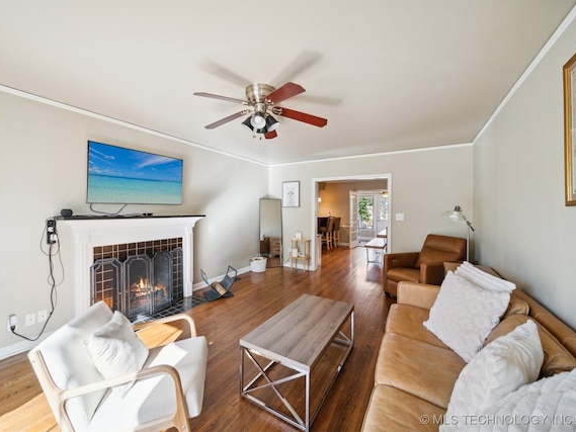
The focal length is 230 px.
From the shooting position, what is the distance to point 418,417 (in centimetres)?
108

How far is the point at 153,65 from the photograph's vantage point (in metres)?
1.69

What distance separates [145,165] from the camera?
300 cm

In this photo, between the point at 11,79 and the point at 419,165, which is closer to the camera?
the point at 11,79

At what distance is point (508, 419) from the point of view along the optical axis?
0.74 metres

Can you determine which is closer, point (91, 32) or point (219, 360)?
point (91, 32)

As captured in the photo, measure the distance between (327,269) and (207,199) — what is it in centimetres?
304

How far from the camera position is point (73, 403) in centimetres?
104

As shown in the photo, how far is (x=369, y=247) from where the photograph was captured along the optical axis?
5449 mm

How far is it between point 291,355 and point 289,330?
31cm

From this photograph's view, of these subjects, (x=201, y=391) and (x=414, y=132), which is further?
(x=414, y=132)

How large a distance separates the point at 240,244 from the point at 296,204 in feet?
5.06

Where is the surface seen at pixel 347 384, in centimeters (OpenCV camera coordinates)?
(46, 133, 181)

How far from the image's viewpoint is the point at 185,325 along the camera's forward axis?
2.66m

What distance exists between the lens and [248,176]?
4.95 m

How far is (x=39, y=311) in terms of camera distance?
2.20m

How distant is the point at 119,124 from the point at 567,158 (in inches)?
159

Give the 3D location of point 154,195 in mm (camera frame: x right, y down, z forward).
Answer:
(-1887, -286, 3151)

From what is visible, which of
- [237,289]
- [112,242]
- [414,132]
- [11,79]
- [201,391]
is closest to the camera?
[201,391]

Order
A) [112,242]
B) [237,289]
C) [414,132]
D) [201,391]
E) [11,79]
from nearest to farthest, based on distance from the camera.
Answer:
[201,391], [11,79], [112,242], [414,132], [237,289]

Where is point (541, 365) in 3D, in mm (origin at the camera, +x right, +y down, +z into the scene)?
(1007, 598, 948)

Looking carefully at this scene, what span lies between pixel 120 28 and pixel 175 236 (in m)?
2.55

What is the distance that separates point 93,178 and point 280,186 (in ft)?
11.8
